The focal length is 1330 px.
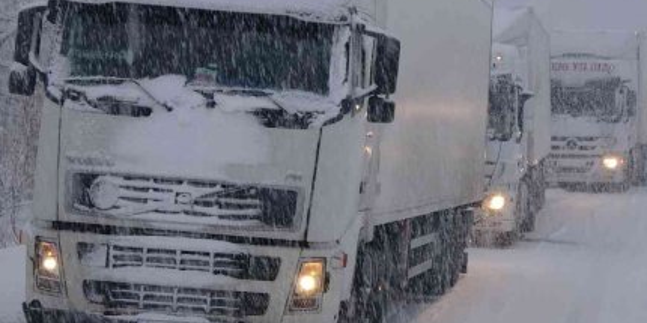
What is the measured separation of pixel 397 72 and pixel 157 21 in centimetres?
196

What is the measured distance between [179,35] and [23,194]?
18208 mm

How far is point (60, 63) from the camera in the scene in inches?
361

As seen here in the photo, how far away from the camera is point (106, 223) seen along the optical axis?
29.3 feet

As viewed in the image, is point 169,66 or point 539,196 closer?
point 169,66

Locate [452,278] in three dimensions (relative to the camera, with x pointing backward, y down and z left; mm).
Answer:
(-15736, 1391, -1525)

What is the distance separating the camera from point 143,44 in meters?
9.17

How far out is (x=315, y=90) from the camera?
916 cm

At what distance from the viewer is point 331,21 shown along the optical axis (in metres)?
9.15

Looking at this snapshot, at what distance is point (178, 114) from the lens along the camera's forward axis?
8943mm

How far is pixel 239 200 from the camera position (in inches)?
351

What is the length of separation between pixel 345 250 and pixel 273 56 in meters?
1.44

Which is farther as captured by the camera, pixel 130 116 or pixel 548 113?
pixel 548 113

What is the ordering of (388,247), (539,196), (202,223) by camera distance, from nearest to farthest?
(202,223) → (388,247) → (539,196)

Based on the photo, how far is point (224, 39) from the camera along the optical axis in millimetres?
9190

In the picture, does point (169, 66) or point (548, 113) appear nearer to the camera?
point (169, 66)

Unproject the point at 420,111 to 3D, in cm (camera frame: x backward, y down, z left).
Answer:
(-1233, -46, -90)

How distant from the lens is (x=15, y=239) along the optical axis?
21.6 meters

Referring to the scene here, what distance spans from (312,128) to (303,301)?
3.86ft

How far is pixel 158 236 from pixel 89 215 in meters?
0.49

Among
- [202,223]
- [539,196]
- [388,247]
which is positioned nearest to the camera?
[202,223]

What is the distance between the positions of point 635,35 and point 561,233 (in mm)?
11704

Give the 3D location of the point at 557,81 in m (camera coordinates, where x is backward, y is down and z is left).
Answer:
(-32.29, -1.95, -5.71)
